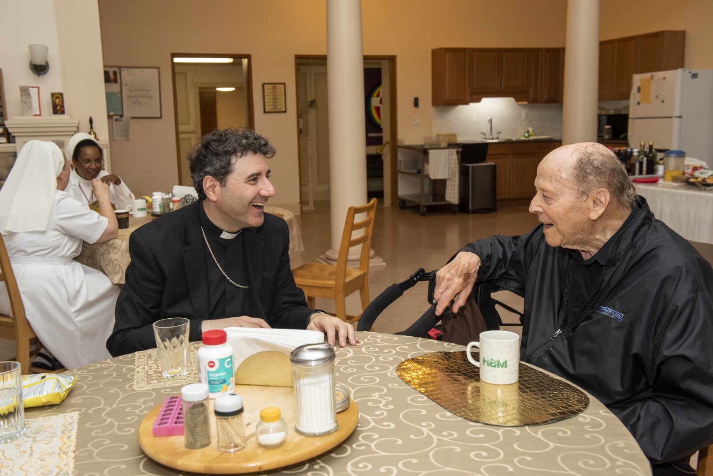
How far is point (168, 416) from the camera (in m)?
1.168
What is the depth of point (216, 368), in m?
1.284
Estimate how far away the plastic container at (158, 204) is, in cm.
417.6
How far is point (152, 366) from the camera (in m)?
1.546
